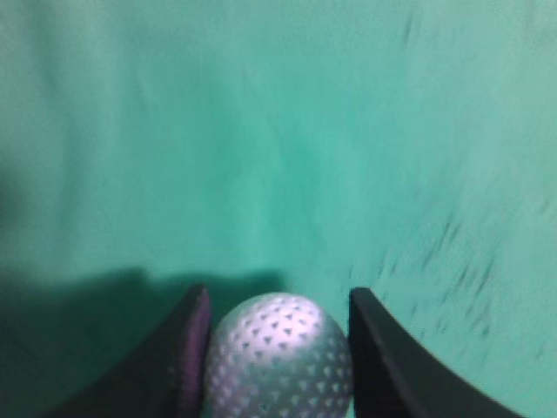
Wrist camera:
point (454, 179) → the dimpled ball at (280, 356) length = 106 mm
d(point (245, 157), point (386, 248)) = 68 mm
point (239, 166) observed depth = 172 mm
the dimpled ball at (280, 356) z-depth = 99 mm
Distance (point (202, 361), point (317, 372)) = 27 mm
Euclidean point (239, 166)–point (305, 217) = 34 mm
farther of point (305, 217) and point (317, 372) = point (305, 217)
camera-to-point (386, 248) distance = 175 mm
